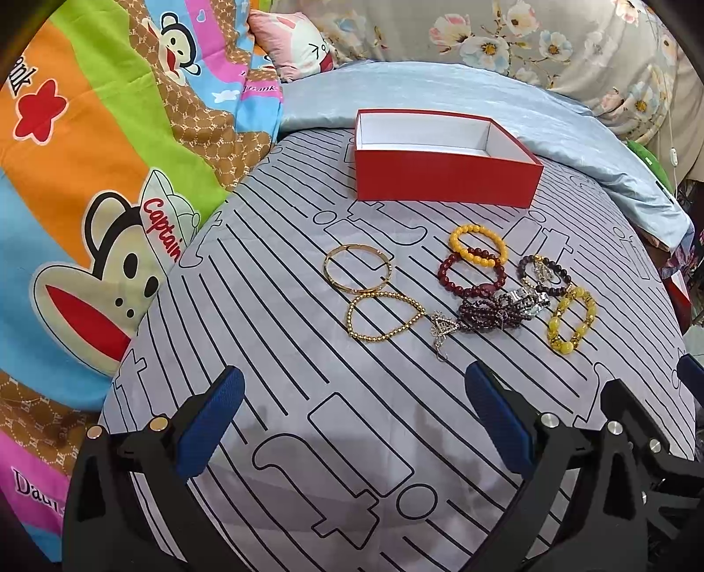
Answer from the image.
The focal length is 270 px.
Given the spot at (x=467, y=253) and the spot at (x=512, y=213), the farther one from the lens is the spot at (x=512, y=213).
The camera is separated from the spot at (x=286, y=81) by 0.72 m.
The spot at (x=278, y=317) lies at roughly 0.22 m from the camera.
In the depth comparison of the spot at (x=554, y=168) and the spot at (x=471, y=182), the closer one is the spot at (x=471, y=182).
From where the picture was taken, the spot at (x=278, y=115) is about 0.45 m away.
